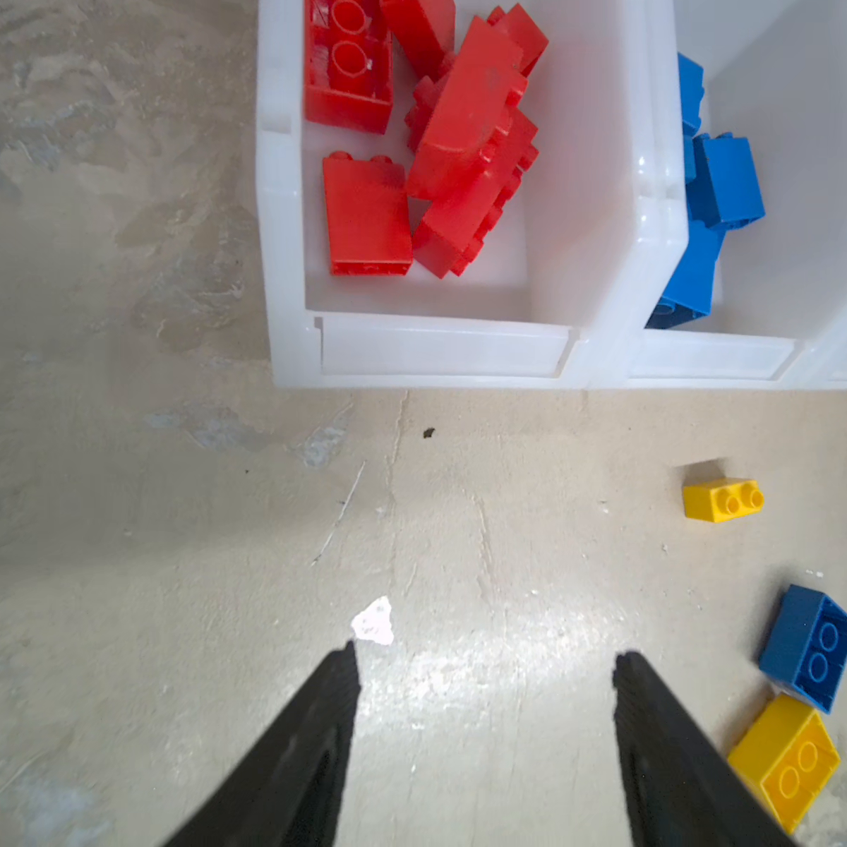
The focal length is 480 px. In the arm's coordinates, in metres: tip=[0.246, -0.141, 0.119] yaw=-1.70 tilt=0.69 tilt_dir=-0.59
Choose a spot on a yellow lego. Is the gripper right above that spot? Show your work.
Yellow lego: pixel (787, 760)
Where the gripper would land: (394, 581)
Gap right in the image ≈ 0.189 m
Gap up in the image ≈ -0.088 m
Image right, in the arm's axes = (cos(yaw), sin(yaw)) = (cos(-1.70), sin(-1.70)) = (-0.129, -0.992)
Image up, in the arm's axes = (-sin(yaw), cos(yaw)) = (0.992, -0.129)
Move = gap right × image right + gap up × image up = 0.189 × (-0.129, -0.992) + (-0.088) × (0.992, -0.129) = (-0.112, -0.176) m
Goal = tip + move = (0.246, -0.141) + (-0.112, -0.176) = (0.134, -0.317) m
Distance to move = √((-0.112)² + (-0.176)²) = 0.209 m
Lined up (within 0.02 m)? 0.209 ≥ 0.02, so no
